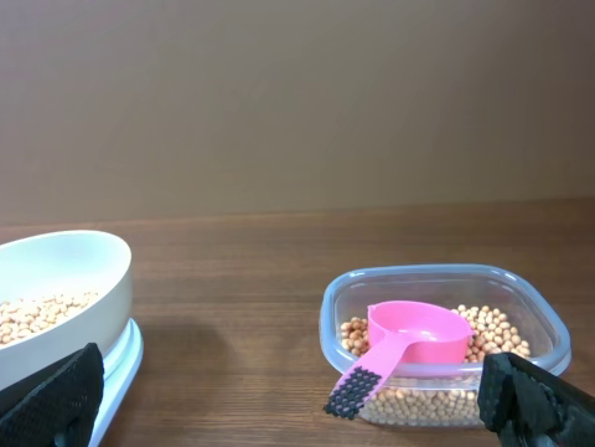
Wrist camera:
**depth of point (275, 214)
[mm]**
about 634 mm

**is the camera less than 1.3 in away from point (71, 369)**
nope

